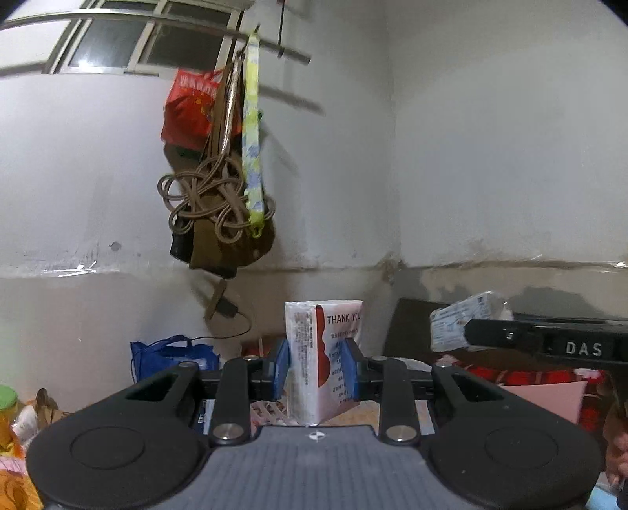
How far do you reckon point (271, 90) is from point (369, 353)?
[A] 45.8cm
[B] 121.3cm
[C] 74.6cm
[D] 28.2cm
Answer:
B
Depth-wise, point (245, 333) or point (139, 262): which comes first?
[A] point (245, 333)
[B] point (139, 262)
Answer:
B
What distance separates point (139, 262) from point (486, 160)?
[A] 132.8cm
[B] 258.4cm
Answer:
A
What's the distance to point (486, 160) from the camera position?
[A] 98.3cm
[B] 14.4cm
[C] 51.9cm
[D] 27.4cm
Answer:
A
What is the depth value of point (271, 90)?
[A] 211.1cm
[B] 20.9cm
[C] 45.2cm
[D] 97.7cm
Answer:
D
Judging from the image, how far is point (451, 286) from point (307, 68)?
[A] 114.9cm
[B] 67.0cm
[C] 338.0cm
[D] 197.1cm
Answer:
A
What's the camera depth reading for point (451, 286)?
[A] 58.0cm
[B] 114.8cm
Answer:
B
